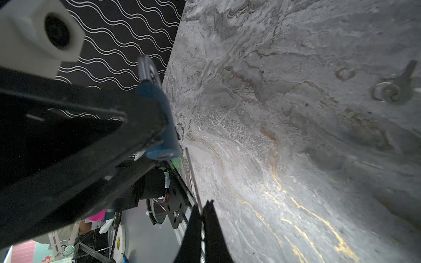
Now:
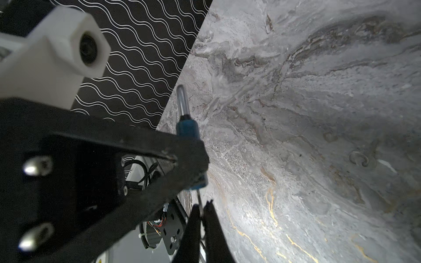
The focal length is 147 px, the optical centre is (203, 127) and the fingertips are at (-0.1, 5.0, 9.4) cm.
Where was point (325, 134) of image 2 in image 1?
[338, 71]
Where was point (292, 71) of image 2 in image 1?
[294, 3]
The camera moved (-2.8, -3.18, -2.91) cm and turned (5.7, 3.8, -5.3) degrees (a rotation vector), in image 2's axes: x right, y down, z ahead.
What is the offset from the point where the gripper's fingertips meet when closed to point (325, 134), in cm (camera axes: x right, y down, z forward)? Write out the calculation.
Match in image 1: (338, 71)
Lens distortion: small, but non-square pixels can throw off triangulation
Estimated depth: about 18.6 cm
Right of the camera = (x - centre x) * depth / focal length = (325 - 203) * 18.6 / 147 = 15.4 cm
Down from the camera = (y - centre y) * depth / focal length = (134 - 127) * 18.6 / 147 = 0.9 cm
Offset = (right, down, depth) - fingertips = (15.4, 0.9, 18.6) - (-0.1, 5.0, 9.4) = (15.5, -4.1, 9.2) cm
Between the fingers? no
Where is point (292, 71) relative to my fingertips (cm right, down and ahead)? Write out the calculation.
Match in image 1: (294, 3)
Lens distortion: small, but non-square pixels can throw off triangulation
Estimated depth: about 23.9 cm
Right of the camera: about 14.5 cm
Down from the camera: about -8.7 cm
Offset = (right, down, depth) - fingertips = (14.5, -8.7, 23.9) - (-0.1, 5.0, 9.4) = (14.6, -13.7, 14.5) cm
Between the fingers? no
